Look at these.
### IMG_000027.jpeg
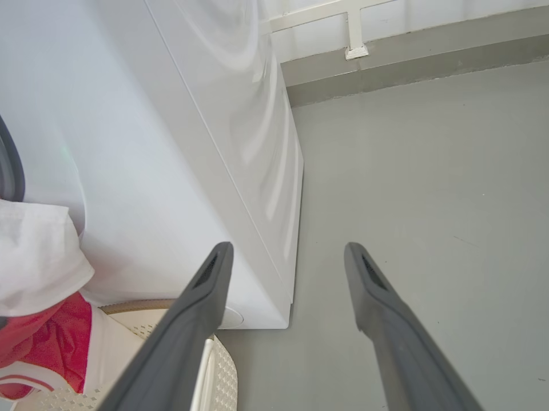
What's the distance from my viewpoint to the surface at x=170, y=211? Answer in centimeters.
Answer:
23.1 cm
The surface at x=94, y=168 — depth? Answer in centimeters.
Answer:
20.7 cm
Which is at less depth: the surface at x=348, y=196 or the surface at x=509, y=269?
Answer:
the surface at x=509, y=269
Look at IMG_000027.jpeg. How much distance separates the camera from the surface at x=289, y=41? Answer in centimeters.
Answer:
97.4 cm
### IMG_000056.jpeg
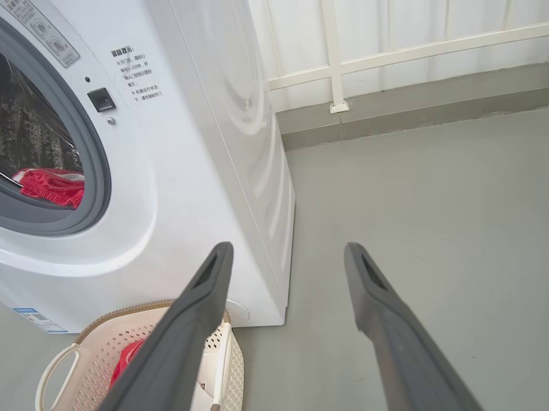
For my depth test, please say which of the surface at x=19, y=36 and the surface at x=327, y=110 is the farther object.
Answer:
the surface at x=327, y=110
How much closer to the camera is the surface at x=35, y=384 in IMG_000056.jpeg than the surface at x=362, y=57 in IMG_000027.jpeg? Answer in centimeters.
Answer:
33.2 cm
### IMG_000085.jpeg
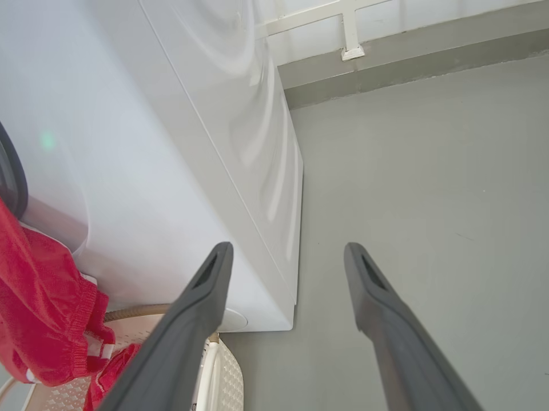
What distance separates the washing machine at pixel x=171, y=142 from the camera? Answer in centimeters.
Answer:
18.8 cm
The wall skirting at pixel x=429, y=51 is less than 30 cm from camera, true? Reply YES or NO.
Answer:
NO
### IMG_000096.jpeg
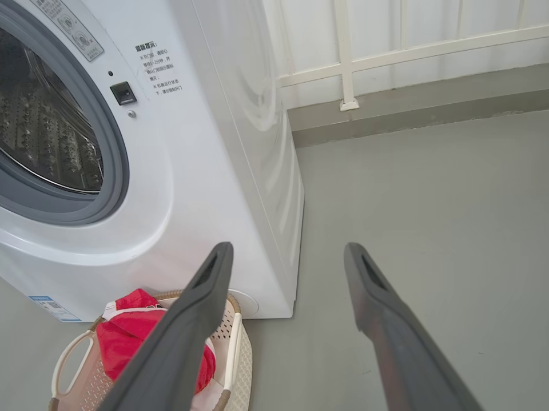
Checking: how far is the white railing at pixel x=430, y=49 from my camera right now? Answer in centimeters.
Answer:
98.6 cm
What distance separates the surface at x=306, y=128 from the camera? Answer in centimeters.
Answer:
104.4 cm
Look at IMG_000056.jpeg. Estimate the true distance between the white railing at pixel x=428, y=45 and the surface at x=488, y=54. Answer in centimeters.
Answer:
24.8 cm
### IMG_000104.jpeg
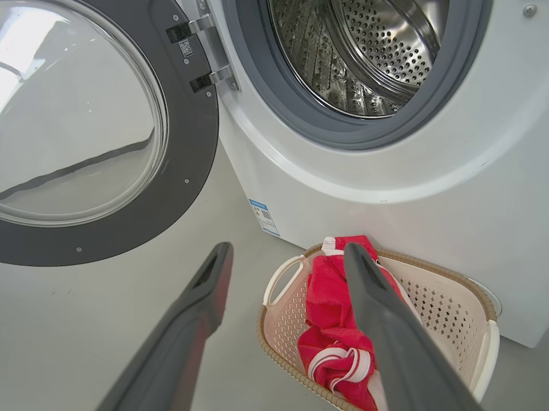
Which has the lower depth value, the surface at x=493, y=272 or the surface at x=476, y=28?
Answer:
the surface at x=476, y=28
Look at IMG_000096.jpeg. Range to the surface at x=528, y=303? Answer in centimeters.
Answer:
43.1 cm
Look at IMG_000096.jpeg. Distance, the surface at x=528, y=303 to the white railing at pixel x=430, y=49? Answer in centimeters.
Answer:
89.6 cm
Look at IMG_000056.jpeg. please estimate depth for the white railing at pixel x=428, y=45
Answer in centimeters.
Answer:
98.2 cm
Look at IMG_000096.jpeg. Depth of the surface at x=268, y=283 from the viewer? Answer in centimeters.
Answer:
44.8 cm
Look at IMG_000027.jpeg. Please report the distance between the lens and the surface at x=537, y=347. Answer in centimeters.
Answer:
30.4 cm
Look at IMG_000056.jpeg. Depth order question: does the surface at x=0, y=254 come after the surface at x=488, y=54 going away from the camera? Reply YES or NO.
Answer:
NO
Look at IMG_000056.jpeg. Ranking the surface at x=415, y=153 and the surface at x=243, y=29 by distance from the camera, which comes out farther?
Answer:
the surface at x=415, y=153
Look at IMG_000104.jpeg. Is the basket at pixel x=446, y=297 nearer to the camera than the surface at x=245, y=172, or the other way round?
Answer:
the basket at pixel x=446, y=297
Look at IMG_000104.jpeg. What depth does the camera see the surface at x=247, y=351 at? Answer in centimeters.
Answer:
49.2 cm
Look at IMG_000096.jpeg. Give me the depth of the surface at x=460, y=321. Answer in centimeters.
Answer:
44.2 cm
